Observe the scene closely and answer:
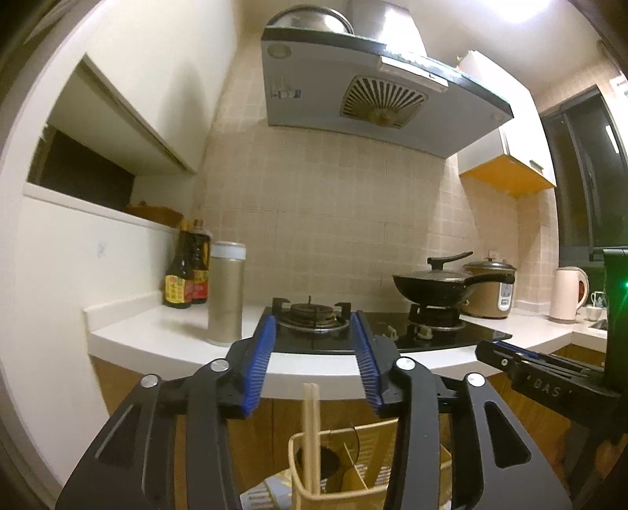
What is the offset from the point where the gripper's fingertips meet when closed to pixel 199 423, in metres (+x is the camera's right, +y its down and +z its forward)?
(-0.030, 0.008, -0.083)

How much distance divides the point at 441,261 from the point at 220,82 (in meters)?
1.215

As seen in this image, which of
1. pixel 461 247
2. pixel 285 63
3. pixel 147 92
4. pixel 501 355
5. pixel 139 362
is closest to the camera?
pixel 501 355

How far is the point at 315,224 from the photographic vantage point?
956 millimetres

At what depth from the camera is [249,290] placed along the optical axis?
3.036ft

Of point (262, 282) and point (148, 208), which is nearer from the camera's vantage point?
point (148, 208)

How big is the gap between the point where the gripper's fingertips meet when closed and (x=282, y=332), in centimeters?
45.2

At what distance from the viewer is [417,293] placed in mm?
697

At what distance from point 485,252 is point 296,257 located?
39.04 inches

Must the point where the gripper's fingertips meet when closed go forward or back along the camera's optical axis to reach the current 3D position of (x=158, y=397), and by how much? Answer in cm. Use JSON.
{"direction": "back", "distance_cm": 7.8}

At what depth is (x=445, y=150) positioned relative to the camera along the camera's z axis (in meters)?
0.958

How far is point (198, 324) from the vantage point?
1.760ft

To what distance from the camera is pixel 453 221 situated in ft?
3.391

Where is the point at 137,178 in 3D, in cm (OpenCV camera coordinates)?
(-80.0, -37.2, 83.9)

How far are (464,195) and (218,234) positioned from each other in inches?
46.74

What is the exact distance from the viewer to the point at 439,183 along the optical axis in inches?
40.45

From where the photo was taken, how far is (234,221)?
3.015 feet

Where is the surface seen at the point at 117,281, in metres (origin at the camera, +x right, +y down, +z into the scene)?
(-0.470, 0.051, 0.437)

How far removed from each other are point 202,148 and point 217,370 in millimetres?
1052

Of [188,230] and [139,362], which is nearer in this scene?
[139,362]

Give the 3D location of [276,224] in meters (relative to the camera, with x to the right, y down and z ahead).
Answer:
(-0.148, -0.139, 0.938)

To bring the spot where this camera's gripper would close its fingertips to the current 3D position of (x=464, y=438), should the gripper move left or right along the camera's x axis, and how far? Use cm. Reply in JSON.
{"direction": "right", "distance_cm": 4.4}

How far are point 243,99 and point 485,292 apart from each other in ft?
4.526

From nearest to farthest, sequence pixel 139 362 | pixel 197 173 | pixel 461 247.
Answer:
pixel 139 362 < pixel 197 173 < pixel 461 247

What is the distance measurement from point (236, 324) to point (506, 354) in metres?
0.443

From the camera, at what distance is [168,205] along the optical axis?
2.820 feet

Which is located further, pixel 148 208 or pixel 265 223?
pixel 265 223
